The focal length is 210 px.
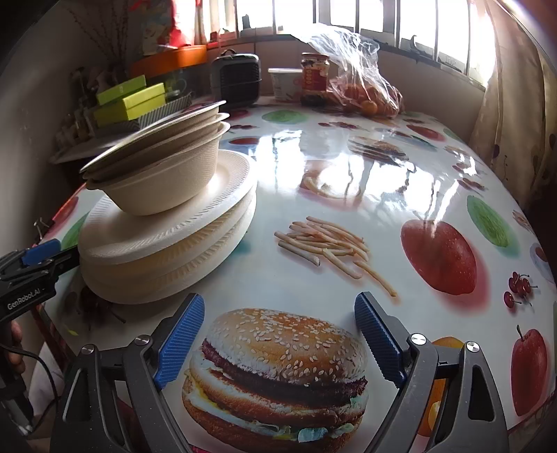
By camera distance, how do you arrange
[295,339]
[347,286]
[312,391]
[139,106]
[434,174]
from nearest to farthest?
[312,391] < [295,339] < [347,286] < [434,174] < [139,106]

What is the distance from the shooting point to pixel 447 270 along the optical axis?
12.7cm

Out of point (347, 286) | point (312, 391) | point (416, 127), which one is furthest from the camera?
point (416, 127)

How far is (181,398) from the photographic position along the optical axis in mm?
80

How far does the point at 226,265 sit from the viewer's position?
0.457 ft

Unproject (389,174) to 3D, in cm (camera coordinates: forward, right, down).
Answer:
(21.7, 12.9, -7.2)

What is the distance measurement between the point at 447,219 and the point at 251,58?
48.1 cm

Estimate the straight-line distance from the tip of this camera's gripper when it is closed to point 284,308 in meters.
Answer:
0.01

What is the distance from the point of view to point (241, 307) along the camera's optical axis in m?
0.12

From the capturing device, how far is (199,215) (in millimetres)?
119

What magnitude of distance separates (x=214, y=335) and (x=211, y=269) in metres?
0.04

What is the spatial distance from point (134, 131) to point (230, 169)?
475 millimetres

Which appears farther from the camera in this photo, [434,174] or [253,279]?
[434,174]

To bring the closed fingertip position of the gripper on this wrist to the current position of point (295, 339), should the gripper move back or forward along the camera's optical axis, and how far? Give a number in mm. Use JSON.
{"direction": "back", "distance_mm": 24}

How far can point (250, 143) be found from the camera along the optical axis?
272 millimetres

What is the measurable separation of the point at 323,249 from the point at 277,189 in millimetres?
79

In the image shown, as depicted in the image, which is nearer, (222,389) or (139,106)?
(222,389)

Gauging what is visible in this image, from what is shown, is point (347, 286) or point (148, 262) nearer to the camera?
point (148, 262)

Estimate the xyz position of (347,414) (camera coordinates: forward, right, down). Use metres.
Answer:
(0.074, 0.035, 0.087)

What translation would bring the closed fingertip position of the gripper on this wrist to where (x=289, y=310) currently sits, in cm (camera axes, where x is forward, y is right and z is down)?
(-1.2, 0.5, 0.5)

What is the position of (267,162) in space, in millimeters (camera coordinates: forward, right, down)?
(231, -11, -84)

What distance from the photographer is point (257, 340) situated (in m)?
0.10

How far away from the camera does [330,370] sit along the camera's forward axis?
0.302 ft

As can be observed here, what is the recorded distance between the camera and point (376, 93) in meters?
0.37

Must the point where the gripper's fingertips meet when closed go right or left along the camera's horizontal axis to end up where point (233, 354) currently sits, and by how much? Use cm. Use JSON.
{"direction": "left", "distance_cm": 2.5}

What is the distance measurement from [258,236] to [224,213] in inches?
1.40

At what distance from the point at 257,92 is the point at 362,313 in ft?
1.67
